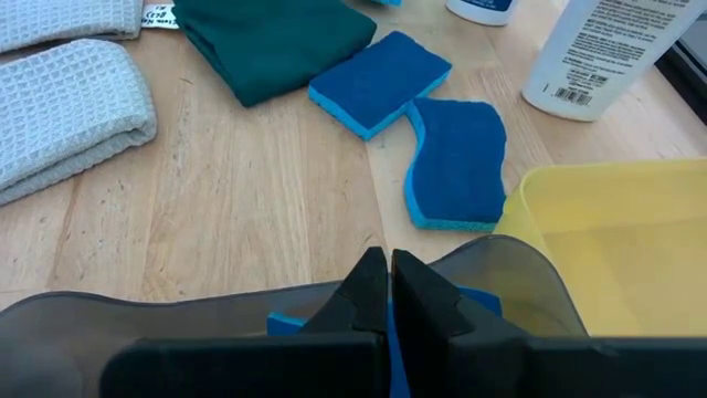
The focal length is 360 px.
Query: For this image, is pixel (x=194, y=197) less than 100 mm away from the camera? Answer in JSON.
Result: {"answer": false}
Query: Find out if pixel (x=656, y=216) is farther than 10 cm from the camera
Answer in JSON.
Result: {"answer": true}
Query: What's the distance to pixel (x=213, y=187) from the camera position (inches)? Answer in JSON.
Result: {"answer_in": 9.2}
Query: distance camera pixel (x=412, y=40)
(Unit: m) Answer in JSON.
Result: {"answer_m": 0.308}
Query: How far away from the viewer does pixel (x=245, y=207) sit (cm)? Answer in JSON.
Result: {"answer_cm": 22.8}
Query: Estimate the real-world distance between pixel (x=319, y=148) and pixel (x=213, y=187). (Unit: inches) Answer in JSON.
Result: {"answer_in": 3.0}
